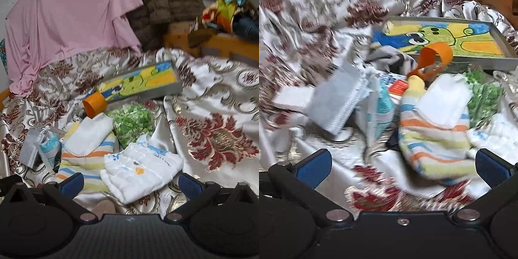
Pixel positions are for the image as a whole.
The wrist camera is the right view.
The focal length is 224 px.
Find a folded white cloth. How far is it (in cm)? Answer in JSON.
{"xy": [446, 100], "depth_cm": 31.5}
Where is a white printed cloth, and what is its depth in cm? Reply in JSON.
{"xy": [505, 142], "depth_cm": 29.4}
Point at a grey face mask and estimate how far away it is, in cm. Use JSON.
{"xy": [338, 100], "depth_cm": 27.0}
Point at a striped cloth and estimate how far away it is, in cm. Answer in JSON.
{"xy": [434, 145], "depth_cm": 28.8}
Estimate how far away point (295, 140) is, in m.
0.231
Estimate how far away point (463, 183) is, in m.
0.238
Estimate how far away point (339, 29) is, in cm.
65.6
